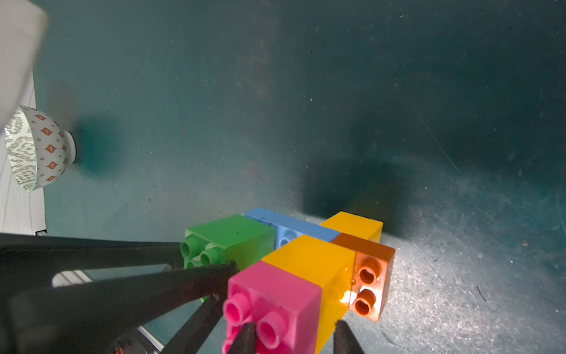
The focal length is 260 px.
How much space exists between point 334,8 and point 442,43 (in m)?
0.075

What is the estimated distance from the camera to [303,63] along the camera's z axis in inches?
7.92

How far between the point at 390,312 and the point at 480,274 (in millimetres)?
63

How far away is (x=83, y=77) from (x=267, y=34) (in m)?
0.312

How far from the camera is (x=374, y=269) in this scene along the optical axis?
122mm

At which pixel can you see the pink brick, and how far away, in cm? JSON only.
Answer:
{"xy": [273, 287], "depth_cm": 9.5}

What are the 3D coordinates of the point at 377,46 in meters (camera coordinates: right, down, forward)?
(0.062, -0.079, 0.173)

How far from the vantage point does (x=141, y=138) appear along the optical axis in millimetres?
318

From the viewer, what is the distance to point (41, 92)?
45.5 cm

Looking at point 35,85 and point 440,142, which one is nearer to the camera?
point 440,142

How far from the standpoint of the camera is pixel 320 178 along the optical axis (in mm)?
201

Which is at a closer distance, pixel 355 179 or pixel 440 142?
pixel 440 142

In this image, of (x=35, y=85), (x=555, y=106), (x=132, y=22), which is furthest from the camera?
(x=35, y=85)

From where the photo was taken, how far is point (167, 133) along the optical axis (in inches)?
11.52

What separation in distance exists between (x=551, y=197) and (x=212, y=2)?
0.923 feet

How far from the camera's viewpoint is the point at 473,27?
0.146 m

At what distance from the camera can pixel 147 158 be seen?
1.037 ft

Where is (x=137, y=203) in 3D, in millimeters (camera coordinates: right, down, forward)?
(-186, 32, 336)
